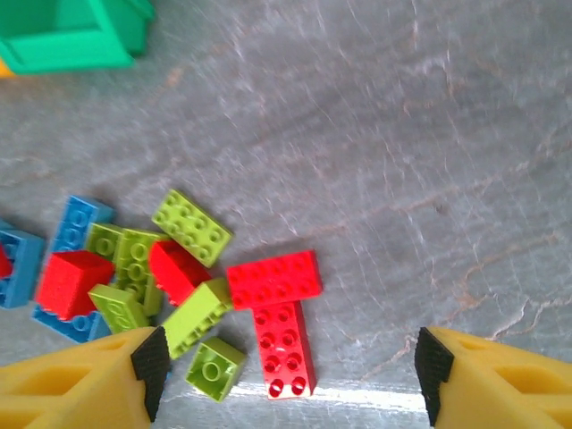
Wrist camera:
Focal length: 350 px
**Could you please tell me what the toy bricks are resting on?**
The toy bricks are resting on a grey, stone-like surface.

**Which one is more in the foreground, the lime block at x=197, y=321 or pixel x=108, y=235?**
the lime block at x=197, y=321

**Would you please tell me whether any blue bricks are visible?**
Yes, there are blue bricks.

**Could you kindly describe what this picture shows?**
Red, lime green and blue toy bricks lie scattered on a grey marbled surface, with part of a green container at the top left and two yellow gripper fingers with black tips at the bottom.

